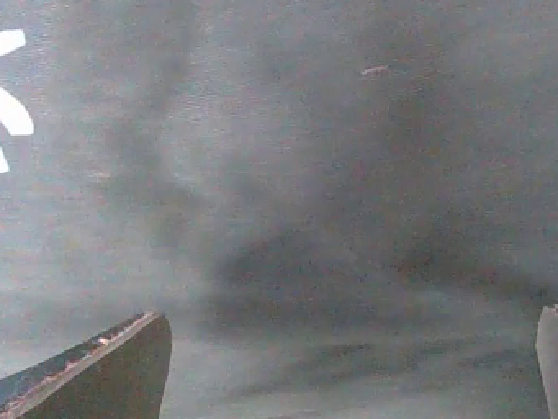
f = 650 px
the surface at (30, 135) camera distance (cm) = 16.7
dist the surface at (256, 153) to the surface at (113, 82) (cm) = 3.6
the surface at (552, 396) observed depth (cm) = 13.7
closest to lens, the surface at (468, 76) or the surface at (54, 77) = surface at (468, 76)
